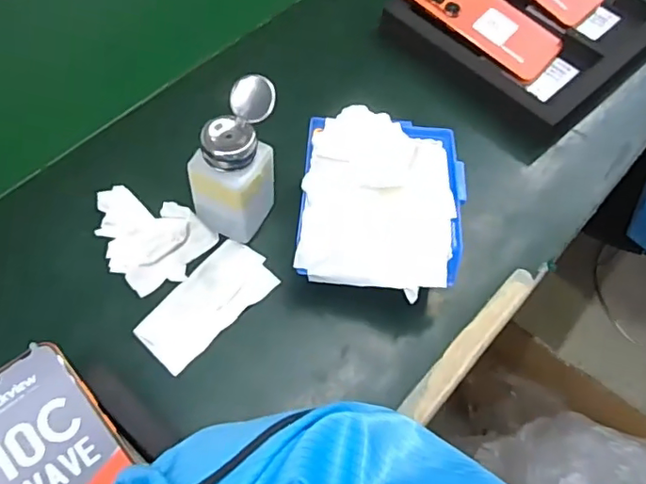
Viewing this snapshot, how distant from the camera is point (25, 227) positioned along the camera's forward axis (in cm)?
44.8

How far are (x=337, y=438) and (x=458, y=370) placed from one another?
0.500 ft

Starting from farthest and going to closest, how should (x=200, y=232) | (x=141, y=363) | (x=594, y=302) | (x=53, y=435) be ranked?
1. (x=594, y=302)
2. (x=200, y=232)
3. (x=141, y=363)
4. (x=53, y=435)

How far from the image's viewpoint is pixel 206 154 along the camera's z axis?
1.326ft

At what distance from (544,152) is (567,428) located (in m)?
0.33

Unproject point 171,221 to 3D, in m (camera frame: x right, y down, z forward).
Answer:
(-0.126, -0.017, 0.466)

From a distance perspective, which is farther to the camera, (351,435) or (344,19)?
(344,19)

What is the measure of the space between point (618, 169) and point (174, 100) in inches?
17.12

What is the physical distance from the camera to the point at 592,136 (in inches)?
22.04

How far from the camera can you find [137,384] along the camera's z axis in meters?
0.39

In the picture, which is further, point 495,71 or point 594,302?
point 594,302

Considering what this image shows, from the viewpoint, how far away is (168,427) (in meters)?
0.38

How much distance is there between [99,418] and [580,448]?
0.52m

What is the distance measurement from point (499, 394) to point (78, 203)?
2.271ft

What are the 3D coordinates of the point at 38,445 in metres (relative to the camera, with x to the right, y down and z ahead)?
(-0.175, 0.125, 0.344)

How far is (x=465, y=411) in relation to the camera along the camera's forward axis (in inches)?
35.57

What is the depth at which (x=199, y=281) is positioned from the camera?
1.479 feet

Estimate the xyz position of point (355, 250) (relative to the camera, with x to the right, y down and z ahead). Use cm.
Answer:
(2.4, 0.6, 41.8)

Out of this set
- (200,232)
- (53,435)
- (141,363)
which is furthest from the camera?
(200,232)

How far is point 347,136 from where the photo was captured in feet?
1.41

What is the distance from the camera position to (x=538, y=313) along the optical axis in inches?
45.85

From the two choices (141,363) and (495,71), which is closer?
(141,363)

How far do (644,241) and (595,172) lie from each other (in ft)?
1.73
